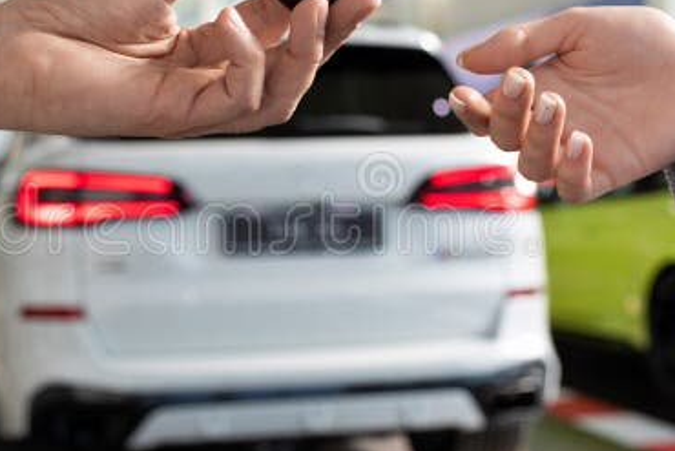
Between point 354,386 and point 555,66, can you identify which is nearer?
point 555,66

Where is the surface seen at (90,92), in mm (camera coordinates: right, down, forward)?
(-170, -92, 880)

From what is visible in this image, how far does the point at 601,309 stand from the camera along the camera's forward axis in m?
5.17

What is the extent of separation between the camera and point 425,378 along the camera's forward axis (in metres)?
2.73

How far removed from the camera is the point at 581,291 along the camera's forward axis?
5326 mm

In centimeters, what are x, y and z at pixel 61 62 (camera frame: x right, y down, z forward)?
(-19, -11, 88)

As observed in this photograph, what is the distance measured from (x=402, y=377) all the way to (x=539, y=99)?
1823mm

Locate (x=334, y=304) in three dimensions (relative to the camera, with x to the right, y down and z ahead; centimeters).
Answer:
(-1, 16, 260)

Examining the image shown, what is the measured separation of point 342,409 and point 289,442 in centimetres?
18

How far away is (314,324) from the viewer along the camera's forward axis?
8.56 feet

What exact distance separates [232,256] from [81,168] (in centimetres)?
35

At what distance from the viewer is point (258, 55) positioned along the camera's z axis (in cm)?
85

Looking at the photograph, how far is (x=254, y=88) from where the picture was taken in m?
0.86

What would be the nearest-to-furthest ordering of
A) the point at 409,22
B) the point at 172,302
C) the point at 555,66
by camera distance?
the point at 555,66 → the point at 409,22 → the point at 172,302

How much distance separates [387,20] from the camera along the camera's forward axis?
1789mm

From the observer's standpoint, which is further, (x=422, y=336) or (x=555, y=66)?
(x=422, y=336)

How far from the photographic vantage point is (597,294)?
5200mm

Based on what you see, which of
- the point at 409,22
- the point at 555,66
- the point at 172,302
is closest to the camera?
the point at 555,66

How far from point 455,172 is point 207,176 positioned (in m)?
0.53

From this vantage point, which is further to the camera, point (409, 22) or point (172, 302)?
point (172, 302)

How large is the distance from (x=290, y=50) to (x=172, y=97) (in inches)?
3.6

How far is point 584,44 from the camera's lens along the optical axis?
101cm

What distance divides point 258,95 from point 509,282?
1.97 metres
